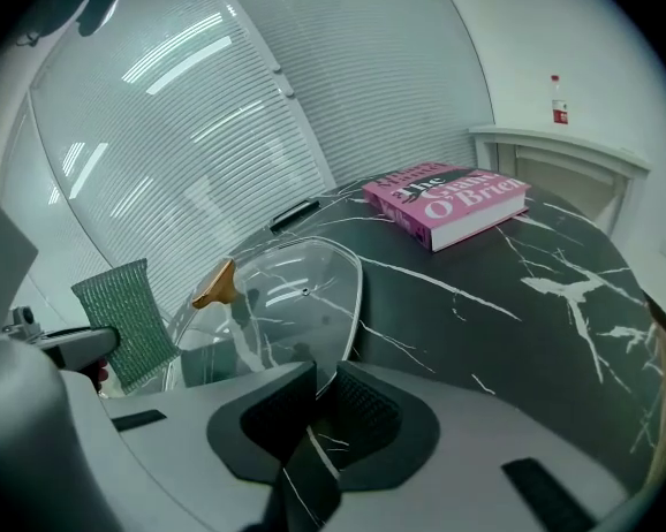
how far away is the point at column 483, row 339 from the camera in this shot ~8.8 centimeters.
Say the depth of the point at column 211, row 362. ~16.8 centimeters.
Please identify which of the point at column 191, row 313 and the point at column 263, row 357 is nearest the camera. The point at column 263, row 357.
what is distance of the point at column 330, row 363 to the camera ~12.7 centimeters.
Tell me the distance from the viewpoint to the point at column 325, row 127. ~52.8 centimeters.
How far from the camera would you say the point at column 174, row 255 is? ~56.5 centimeters.
Measure the point at column 483, row 339 to the point at column 191, row 313, straight line. ~45.0 centimeters.
